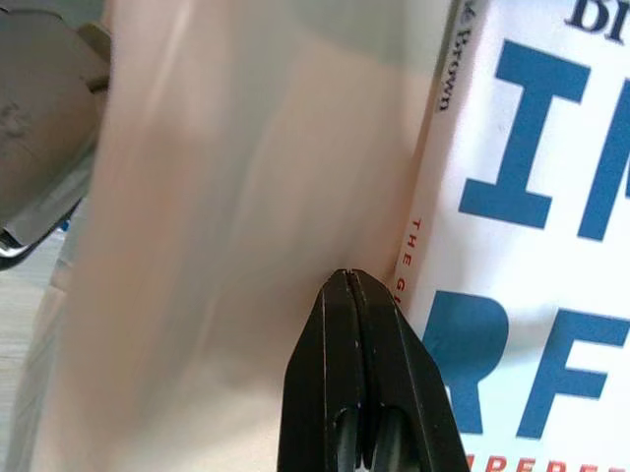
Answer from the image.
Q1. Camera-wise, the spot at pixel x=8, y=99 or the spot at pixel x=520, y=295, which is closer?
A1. the spot at pixel x=520, y=295

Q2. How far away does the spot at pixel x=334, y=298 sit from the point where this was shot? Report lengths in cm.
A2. Its depth is about 8.4 cm.

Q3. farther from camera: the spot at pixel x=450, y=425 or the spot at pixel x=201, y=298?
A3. The spot at pixel x=201, y=298 sits farther back.

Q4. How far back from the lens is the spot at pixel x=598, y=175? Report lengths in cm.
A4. It's 9.3 cm away.

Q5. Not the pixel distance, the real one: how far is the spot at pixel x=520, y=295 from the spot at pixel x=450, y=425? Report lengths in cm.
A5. Estimated: 4.7 cm.

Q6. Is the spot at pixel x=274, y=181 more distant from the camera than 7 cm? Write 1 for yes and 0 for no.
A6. 1

